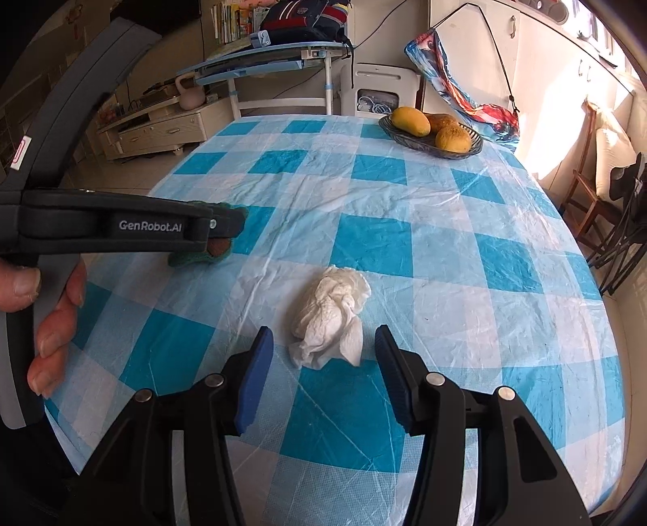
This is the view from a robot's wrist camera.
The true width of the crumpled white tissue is 3.3 cm.
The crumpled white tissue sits 11.6 cm from the camera.
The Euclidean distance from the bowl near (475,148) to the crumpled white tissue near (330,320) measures 28.8 cm.
